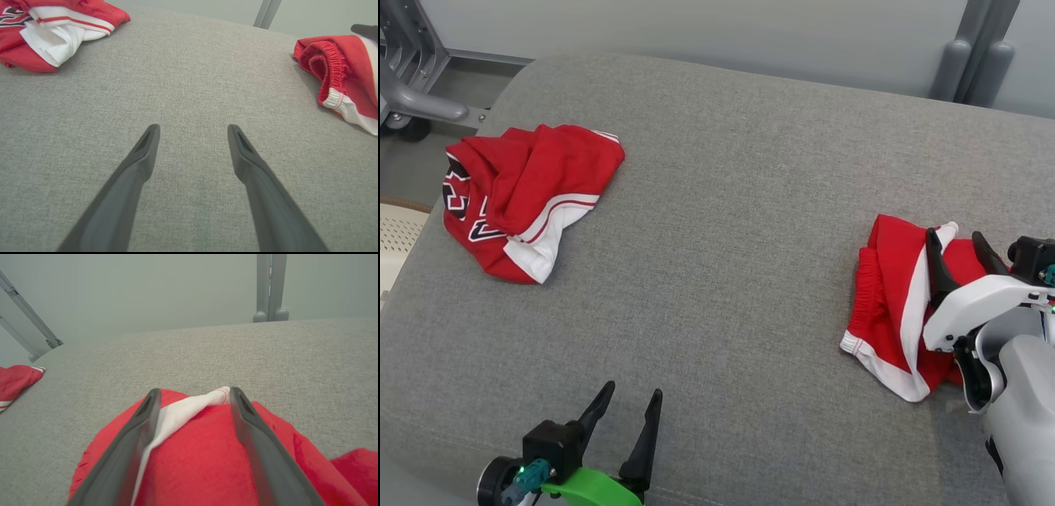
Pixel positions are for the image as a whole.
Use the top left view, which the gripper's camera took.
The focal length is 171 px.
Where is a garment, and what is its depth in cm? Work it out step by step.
Location: (349, 77)
Edge pixels: (338, 115), (375, 42)
Span in pixels = √((375 − 338)² + (115 − 42)²) = 82 px
Real span ≈ 10.3 cm
Depth = focal length × real span / span in pixels = 171 × 10.3 / 82 = 21.5 cm
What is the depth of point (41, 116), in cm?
15.2
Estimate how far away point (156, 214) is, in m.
0.126
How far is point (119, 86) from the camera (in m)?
0.187
